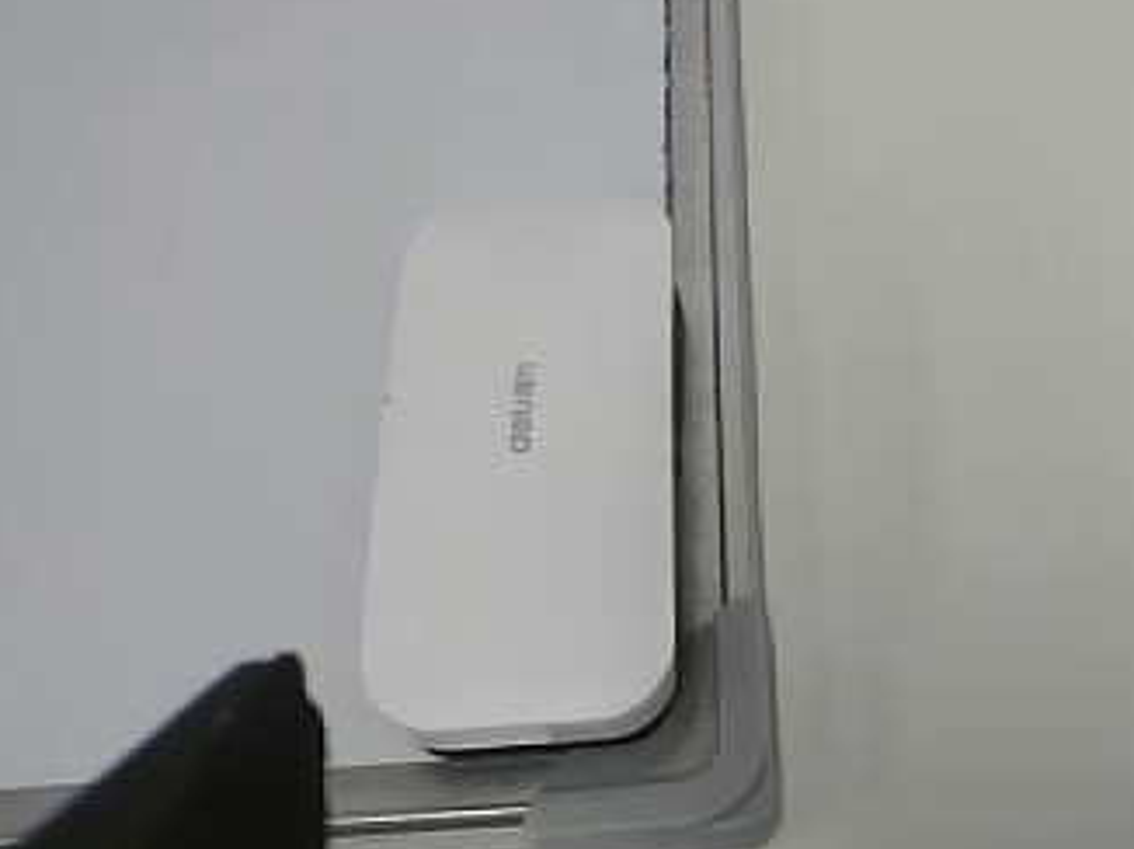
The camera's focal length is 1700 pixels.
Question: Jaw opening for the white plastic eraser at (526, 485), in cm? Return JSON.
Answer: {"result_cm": 6.1}

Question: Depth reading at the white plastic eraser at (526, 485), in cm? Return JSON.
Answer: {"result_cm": 34.8}

